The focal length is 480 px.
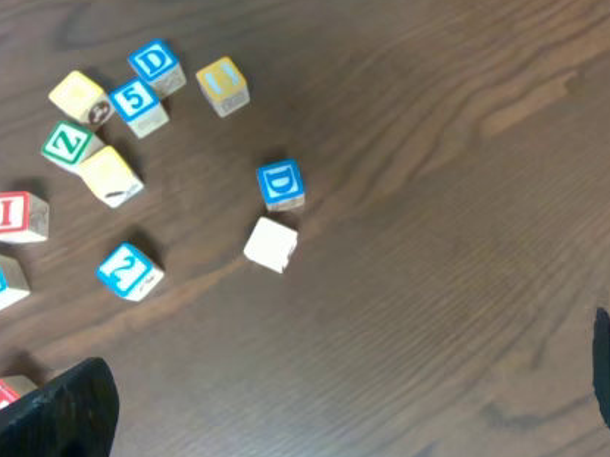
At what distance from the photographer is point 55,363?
0.375 metres

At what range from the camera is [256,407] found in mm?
363

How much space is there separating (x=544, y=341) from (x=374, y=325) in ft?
0.455

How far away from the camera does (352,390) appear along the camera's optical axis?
0.364 m

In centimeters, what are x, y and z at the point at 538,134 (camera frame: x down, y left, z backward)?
(-8.5, -21.3, -41.4)

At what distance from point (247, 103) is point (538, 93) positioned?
0.269 meters

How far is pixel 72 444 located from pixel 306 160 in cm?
34.2

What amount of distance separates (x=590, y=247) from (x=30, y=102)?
0.498 metres

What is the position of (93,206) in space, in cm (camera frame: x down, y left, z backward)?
(-1.8, 17.2, -40.4)

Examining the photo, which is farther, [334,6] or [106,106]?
[334,6]

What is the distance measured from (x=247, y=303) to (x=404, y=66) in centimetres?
25.5

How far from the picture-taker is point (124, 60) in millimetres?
438

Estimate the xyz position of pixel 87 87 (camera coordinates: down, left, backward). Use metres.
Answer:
(-0.113, 0.173, -0.393)

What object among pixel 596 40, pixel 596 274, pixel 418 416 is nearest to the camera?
pixel 418 416

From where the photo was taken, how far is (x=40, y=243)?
15.65 inches

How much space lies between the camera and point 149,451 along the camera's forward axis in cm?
35.8

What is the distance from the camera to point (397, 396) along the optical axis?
0.362 m

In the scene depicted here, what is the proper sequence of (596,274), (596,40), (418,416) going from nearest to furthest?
(418,416)
(596,274)
(596,40)

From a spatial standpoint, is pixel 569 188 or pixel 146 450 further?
pixel 569 188

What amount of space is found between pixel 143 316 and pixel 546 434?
323 millimetres

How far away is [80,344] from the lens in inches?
14.86

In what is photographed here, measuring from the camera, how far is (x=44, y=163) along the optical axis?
415 millimetres
